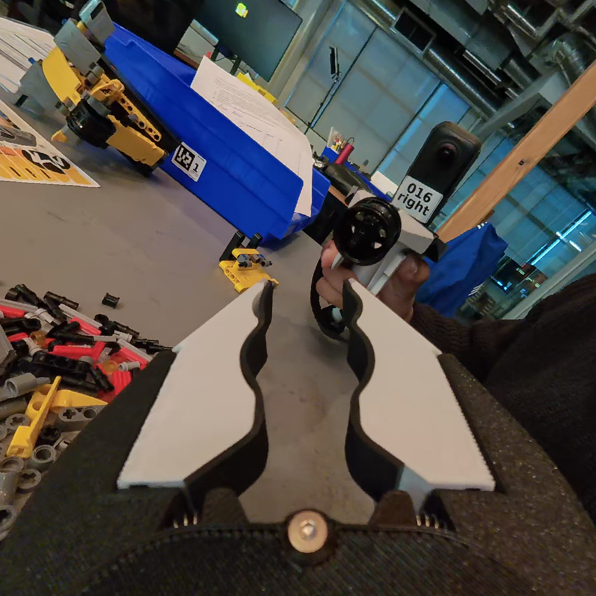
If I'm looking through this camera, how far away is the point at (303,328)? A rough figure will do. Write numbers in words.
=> thirty-five centimetres
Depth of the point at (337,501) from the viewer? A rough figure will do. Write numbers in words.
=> twenty centimetres
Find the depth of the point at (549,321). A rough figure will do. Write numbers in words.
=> thirty centimetres
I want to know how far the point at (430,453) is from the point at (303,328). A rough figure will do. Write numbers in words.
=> twenty-nine centimetres
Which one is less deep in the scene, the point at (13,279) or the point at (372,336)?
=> the point at (372,336)
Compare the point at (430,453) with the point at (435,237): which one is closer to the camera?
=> the point at (430,453)
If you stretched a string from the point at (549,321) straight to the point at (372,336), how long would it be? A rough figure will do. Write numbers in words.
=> thirty centimetres
